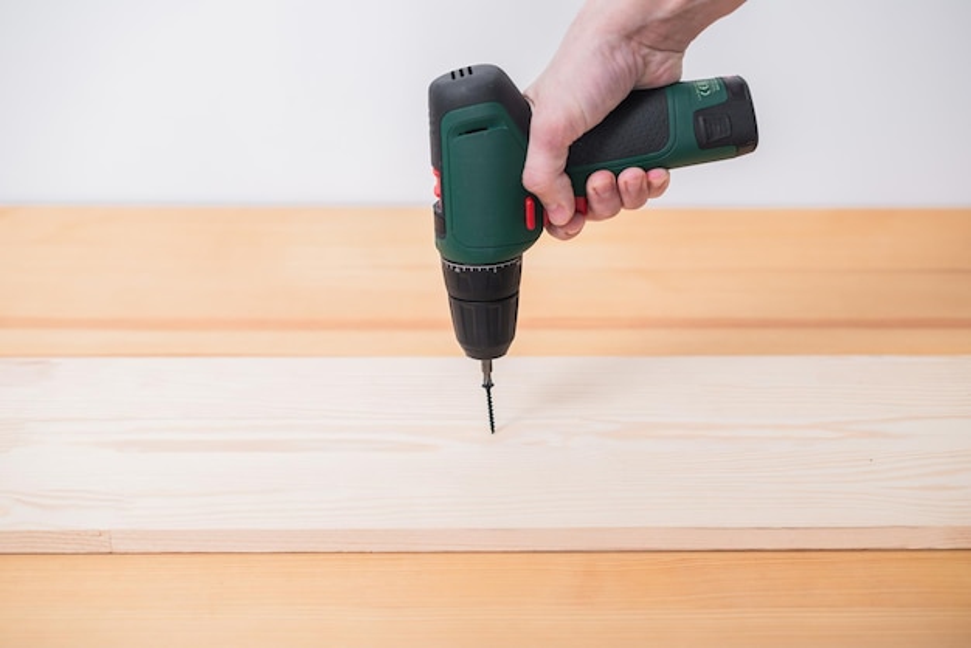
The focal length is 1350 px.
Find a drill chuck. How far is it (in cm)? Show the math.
Pixel: (484, 306)
Edges: (481, 265), (486, 358)
Span in the image = √((486 - 481)² + (358 - 265)²) = 93 px
True span ≈ 5.3 cm
Depth = focal length · true span / span in the image = 1350 · 5.3 / 93 = 76.9 cm
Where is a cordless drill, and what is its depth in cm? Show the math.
Pixel: (512, 211)
Edges: (438, 245), (739, 78)
Span in the image = √((739 - 438)² + (245 - 78)²) = 344 px
True span ≈ 19.3 cm
Depth = focal length · true span / span in the image = 1350 · 19.3 / 344 = 75.7 cm
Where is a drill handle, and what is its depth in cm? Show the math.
Pixel: (669, 129)
Edges: (568, 158), (753, 106)
Span in the image = √((753 - 568)² + (158 - 106)²) = 192 px
True span ≈ 10.9 cm
Depth = focal length · true span / span in the image = 1350 · 10.9 / 192 = 76.6 cm
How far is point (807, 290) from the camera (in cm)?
97.5
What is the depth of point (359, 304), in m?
0.961
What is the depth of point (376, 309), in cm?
95.4
